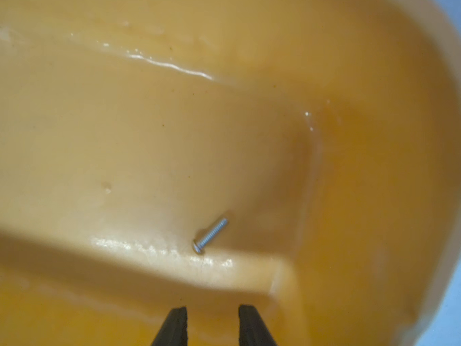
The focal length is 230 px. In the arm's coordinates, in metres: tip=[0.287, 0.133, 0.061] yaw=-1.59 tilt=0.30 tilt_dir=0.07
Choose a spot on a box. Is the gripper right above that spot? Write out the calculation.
Box: at (160, 187)
Where the gripper would land: (214, 269)
Offset right in the picture ~ -0.029 m
Offset up in the picture ~ 0.046 m
Picture right, in the arm's axes = (cos(yaw), sin(yaw)) = (cos(-1.59), sin(-1.59)) = (-0.019, -1.000)
Picture up, in the arm's axes = (-sin(yaw), cos(yaw)) = (1.000, -0.019)
Move = offset right * picture right + offset up * picture up = -0.029 * (-0.019, -1.000) + 0.046 * (1.000, -0.019) = (0.047, 0.028) m
Goal = tip + move = (0.287, 0.133) + (0.047, 0.028) = (0.334, 0.161) m
Length of the move = sqrt(0.047**2 + 0.028**2) = 0.055 m
Lined up (within 0.02 m)? 0.055 >= 0.02, so no
